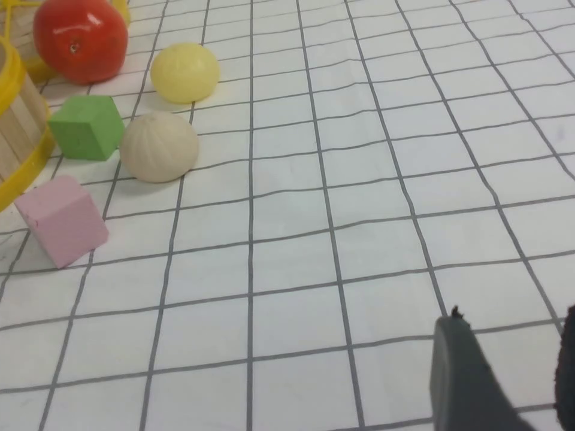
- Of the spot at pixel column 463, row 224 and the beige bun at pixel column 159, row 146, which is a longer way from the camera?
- The beige bun at pixel column 159, row 146 is the more distant one.
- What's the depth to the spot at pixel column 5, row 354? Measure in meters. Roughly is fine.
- Roughly 0.29 m from the viewpoint.
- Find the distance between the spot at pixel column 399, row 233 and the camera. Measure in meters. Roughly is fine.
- 0.31 m.
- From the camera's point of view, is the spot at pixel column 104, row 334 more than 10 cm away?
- Yes.
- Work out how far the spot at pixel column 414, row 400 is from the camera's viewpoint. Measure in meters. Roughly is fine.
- About 0.23 m.
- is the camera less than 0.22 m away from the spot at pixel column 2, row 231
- No.
